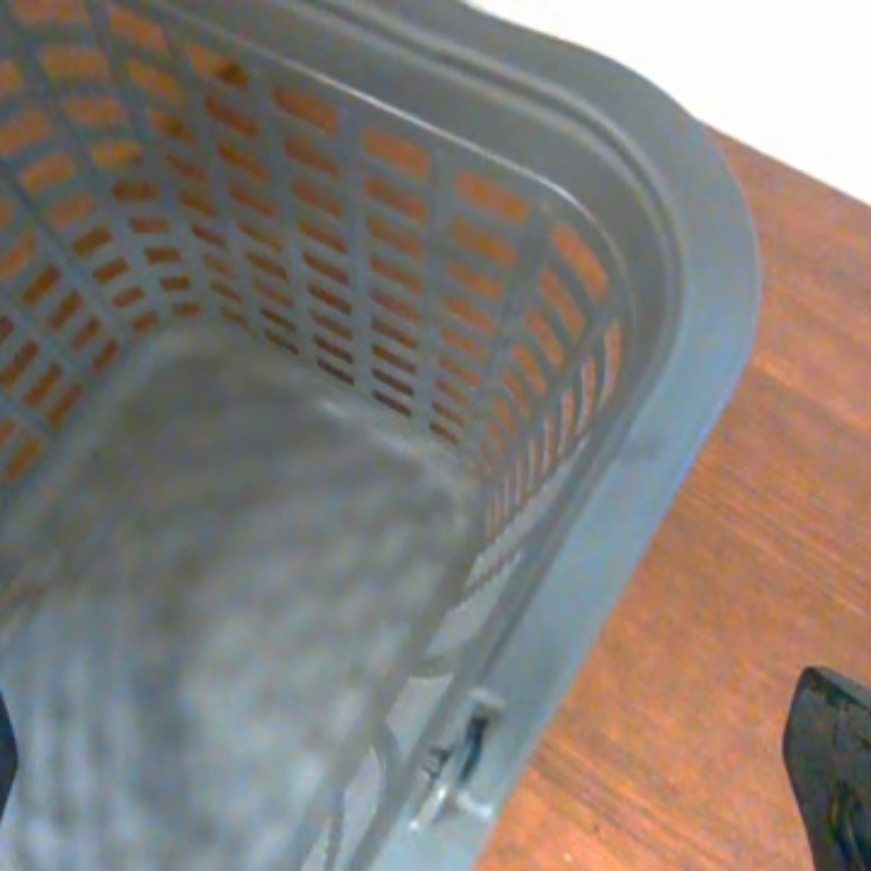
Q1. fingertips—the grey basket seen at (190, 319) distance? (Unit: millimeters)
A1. 405

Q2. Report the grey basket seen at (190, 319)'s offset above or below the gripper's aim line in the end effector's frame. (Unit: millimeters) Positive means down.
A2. 69

